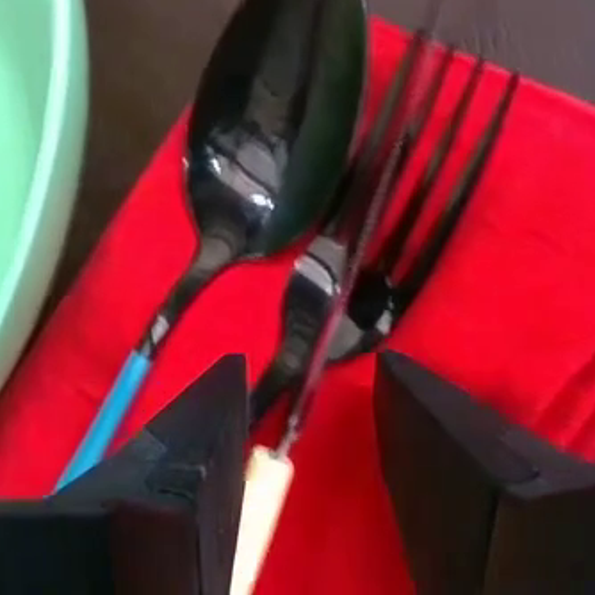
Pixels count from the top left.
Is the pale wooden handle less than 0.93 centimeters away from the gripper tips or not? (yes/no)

no

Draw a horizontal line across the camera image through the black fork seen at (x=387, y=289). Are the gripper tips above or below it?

below

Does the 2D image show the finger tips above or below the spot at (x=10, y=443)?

above

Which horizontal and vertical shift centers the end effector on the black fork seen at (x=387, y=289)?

right: 1.7 centimeters, then up: 1.2 centimeters

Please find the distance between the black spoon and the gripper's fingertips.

approximately 5.4 centimeters

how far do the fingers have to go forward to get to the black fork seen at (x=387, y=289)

approximately 1.5 centimeters

